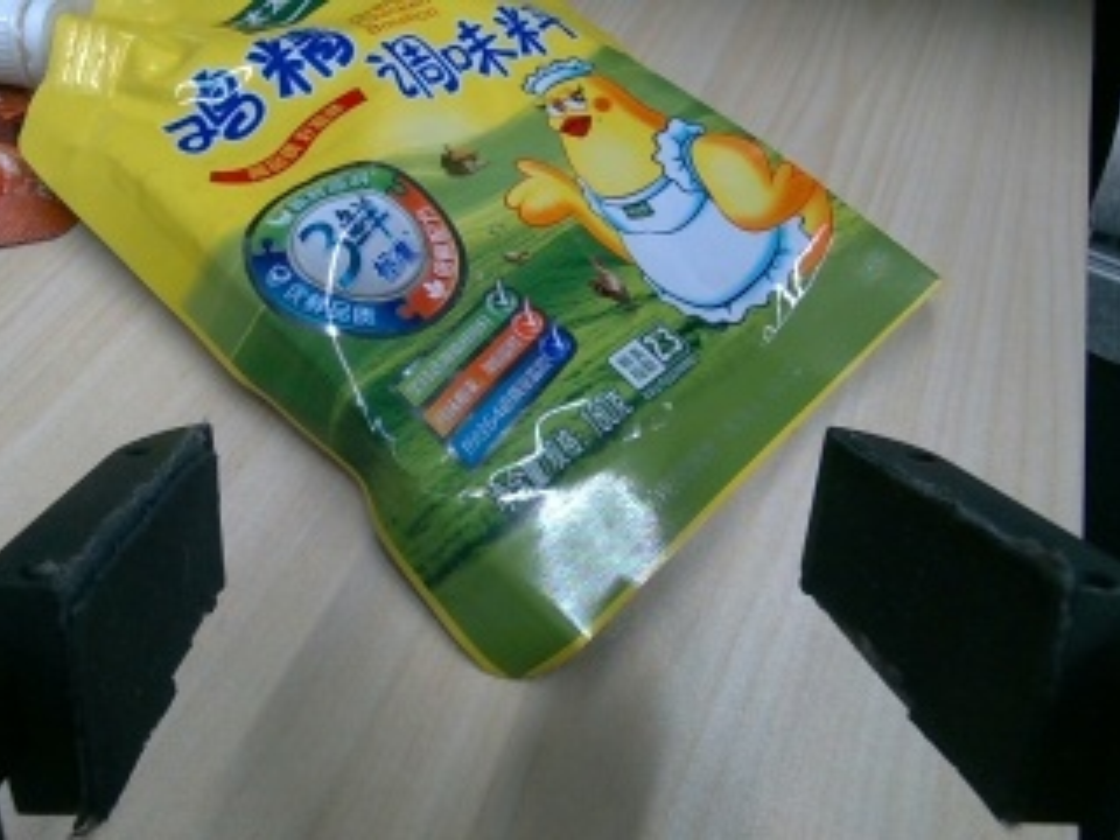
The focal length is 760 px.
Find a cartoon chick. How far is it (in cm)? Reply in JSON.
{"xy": [719, 218], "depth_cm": 16.2}
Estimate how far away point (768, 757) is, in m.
0.121
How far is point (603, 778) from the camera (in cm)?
11.7
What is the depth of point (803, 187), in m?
0.172
